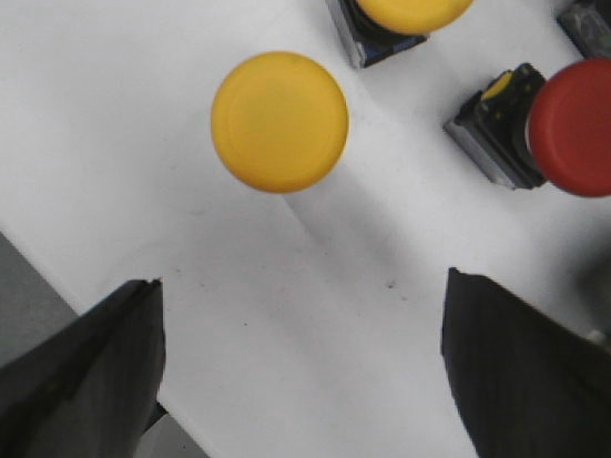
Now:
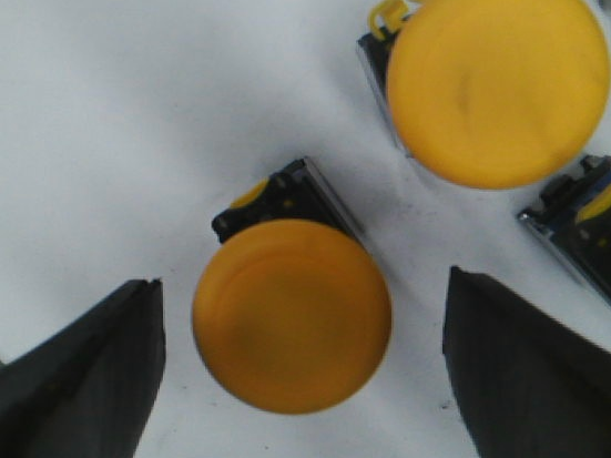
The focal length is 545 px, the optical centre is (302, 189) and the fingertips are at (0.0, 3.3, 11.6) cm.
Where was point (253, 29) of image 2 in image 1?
out of view
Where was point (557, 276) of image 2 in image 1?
[474, 175]
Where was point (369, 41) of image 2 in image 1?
out of view
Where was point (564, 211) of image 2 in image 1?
[474, 104]
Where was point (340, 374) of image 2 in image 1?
[314, 156]
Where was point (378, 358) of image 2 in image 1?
[339, 150]
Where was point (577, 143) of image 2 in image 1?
out of view
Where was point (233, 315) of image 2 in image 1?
[241, 115]
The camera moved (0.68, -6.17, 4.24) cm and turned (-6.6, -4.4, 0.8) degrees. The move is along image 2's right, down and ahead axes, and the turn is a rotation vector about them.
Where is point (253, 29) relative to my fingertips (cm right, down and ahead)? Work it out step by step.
In image 1: out of view, so can't triangulate
Depth ≈ 16.7 cm
Right of the camera = (x - centre x) * depth / focal length = (253 - 302) * 16.7 / 545 = -1.5 cm
Down from the camera = (y - centre y) * depth / focal length = (29 - 189) * 16.7 / 545 = -4.9 cm
Offset = (right, down, depth) - fingertips = (-1.5, -4.9, 16.7) - (0.0, 3.3, 11.6) = (-1.5, -8.2, 5.1) cm
If I closed now, would that point be between the fingertips? no
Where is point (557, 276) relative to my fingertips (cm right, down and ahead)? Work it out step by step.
In image 1: (474, 175)
Lens distortion: small
Corrected for the turn = (474, 175) rotated by (6.6, 4.4, -0.8) degrees = (523, 108)
Shift in y = 108 - 276 = -168 px
Pixels from centre = 108 - 189 = -81 px
Depth = (focal length * move down - pixels from centre * move ahead) / shift = (545 * (-6.17) - (-81) * 4.24) / (-168) = (-3362.65 - (-343.44)) / (-168) = -3019.21 / (-168) = 18.0 cm
Right of the camera = (x - centre x) * depth / focal length = (557 - 302) * 18.0 / 545 = 8.4 cm
Down from the camera = (y - centre y) * depth / focal length = (276 - 189) * 18.0 / 545 = 2.9 cm
Offset = (right, down, depth) - fingertips = (8.4, 2.9, 18.0) - (0.0, 3.3, 11.6) = (8.4, -0.4, 6.4) cm
If I closed now, would that point be between the fingertips? no
